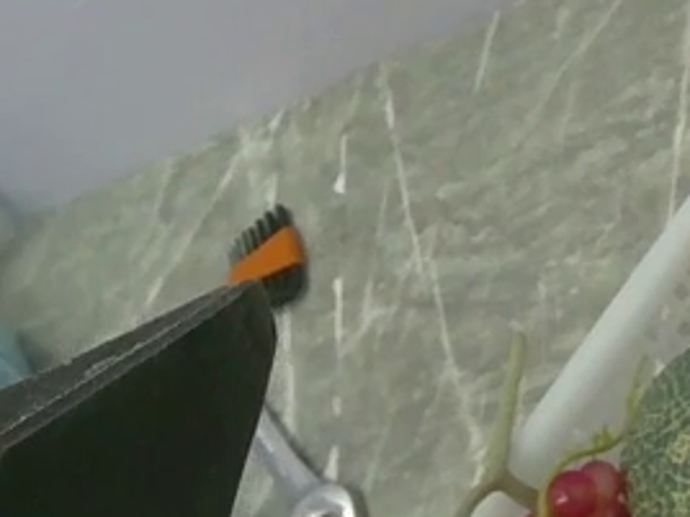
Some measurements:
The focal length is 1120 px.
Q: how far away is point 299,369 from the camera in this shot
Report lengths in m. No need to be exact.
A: 0.70 meters.
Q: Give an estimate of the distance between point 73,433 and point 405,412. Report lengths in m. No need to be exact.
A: 0.54 meters.
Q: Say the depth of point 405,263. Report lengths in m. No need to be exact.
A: 0.69 meters.
